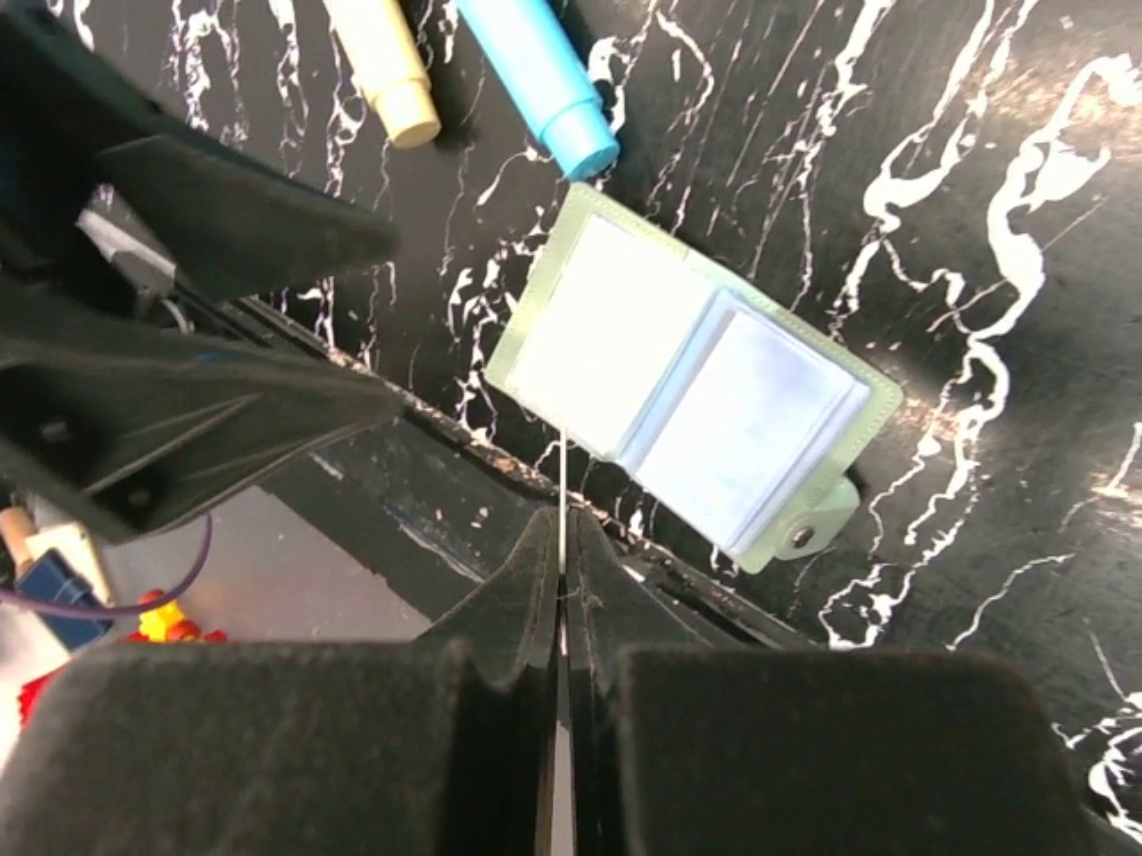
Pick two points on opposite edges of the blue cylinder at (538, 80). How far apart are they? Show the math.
Physical size ≈ 3.1 cm
Edge pixels: (510, 97), (578, 57)
Size in pixels = √((578 − 510)² + (97 − 57)²) = 79 px
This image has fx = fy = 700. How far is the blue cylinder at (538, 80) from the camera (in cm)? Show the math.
Depth = focal length × physical size / size in pixels = 700 × 3.1 / 79 = 27.5 cm
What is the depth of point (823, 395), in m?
0.265
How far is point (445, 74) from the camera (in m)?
0.337
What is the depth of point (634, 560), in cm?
34.9
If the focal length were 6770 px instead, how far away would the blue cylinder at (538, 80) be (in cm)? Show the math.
Depth = focal length × physical size / size in pixels = 6770 × 3.1 / 79 = 265.7 cm
